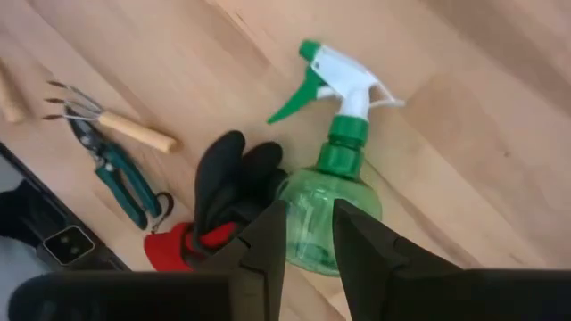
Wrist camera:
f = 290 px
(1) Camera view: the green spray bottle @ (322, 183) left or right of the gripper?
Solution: right
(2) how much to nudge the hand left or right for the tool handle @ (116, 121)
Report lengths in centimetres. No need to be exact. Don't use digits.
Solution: left nineteen centimetres
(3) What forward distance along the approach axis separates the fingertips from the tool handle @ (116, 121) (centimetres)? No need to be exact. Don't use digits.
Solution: twenty centimetres
